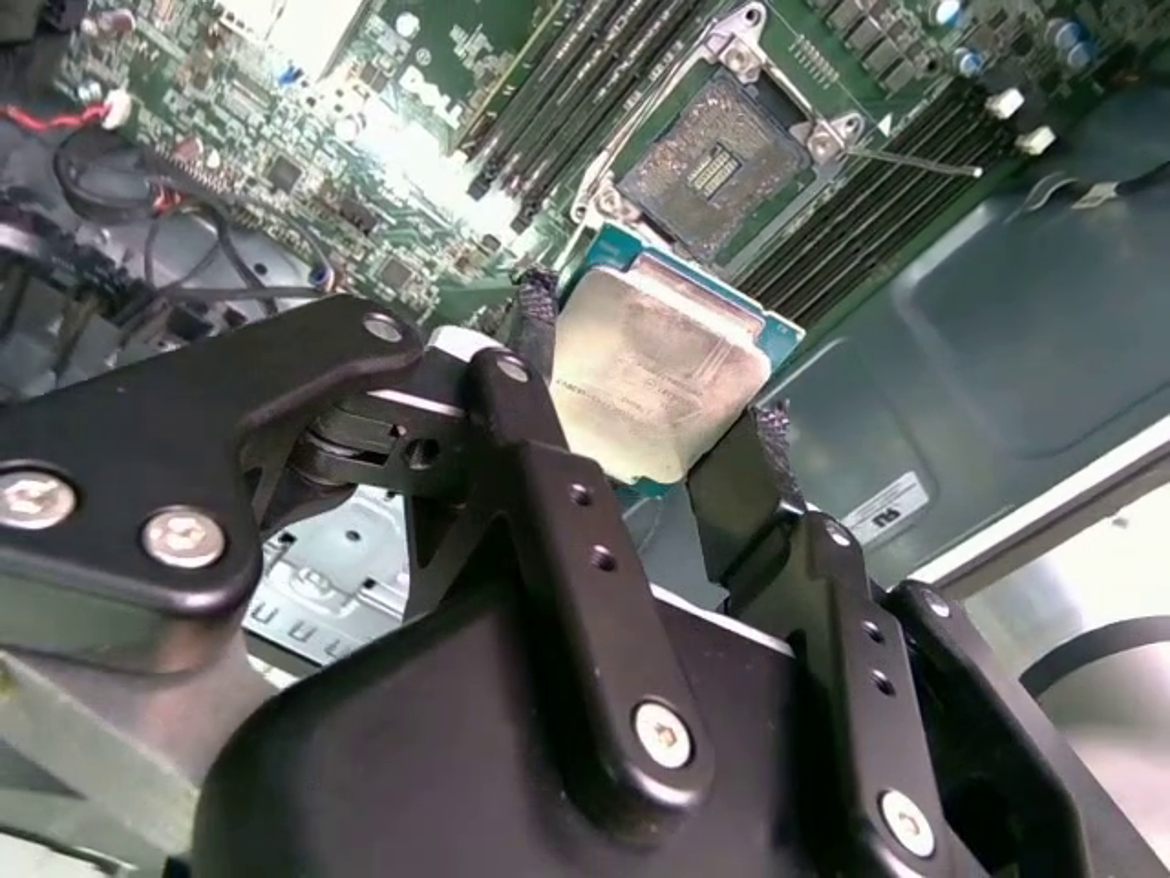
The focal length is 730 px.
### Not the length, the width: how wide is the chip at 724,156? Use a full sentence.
The chip at 724,156 has a width of 0.058 m.

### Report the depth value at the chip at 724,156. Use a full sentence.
The distance between the lens and the chip at 724,156 is 0.283 m.

